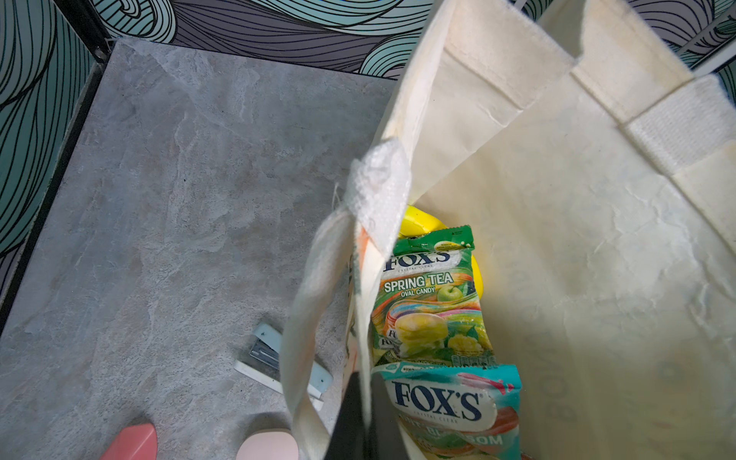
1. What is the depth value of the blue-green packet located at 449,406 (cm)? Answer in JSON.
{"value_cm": 20.7}
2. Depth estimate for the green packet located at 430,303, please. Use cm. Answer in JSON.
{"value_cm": 26.1}
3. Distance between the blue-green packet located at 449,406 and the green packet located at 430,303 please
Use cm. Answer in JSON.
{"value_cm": 8.4}
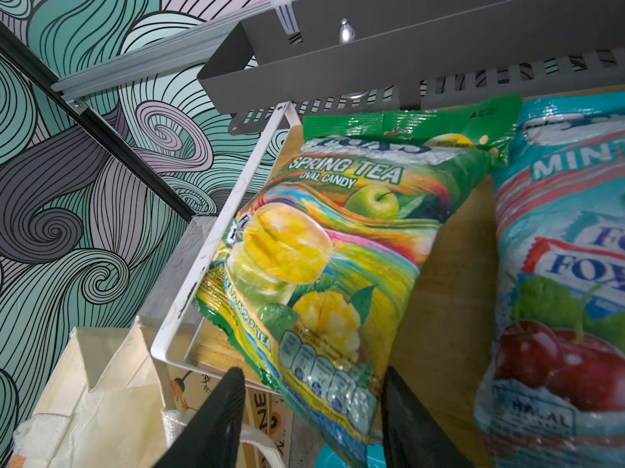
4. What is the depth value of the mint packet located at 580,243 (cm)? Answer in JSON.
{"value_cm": 8.6}
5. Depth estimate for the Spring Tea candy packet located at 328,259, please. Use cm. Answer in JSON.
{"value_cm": 11.0}
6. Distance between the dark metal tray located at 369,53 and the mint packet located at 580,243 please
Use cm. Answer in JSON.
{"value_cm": 16.5}
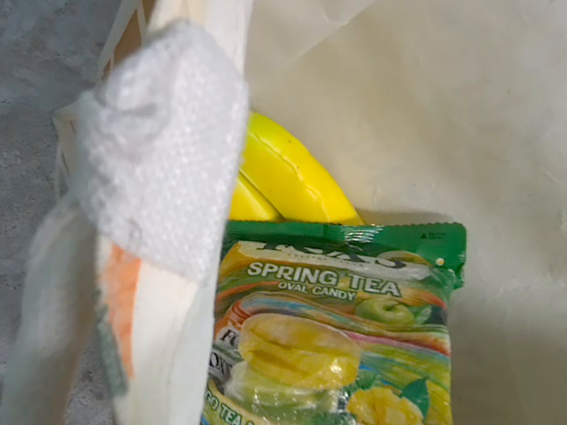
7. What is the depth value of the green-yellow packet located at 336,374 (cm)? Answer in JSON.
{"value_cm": 21.5}
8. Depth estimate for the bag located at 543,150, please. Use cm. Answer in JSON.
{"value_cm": 24.6}
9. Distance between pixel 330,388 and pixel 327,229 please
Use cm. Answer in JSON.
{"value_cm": 9.5}
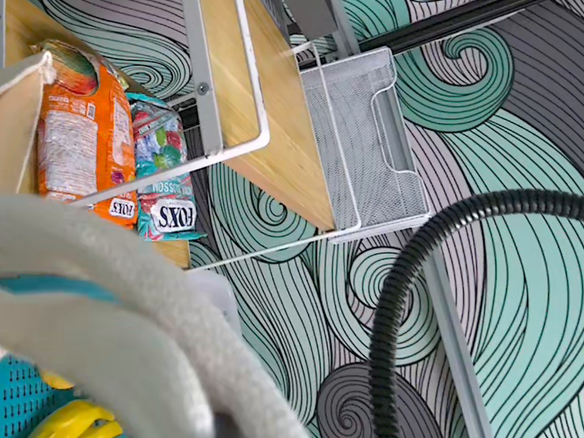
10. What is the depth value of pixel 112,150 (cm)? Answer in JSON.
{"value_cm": 43.8}
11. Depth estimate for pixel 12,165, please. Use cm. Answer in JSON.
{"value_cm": 18.8}
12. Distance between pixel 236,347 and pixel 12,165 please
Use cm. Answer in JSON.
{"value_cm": 14.5}
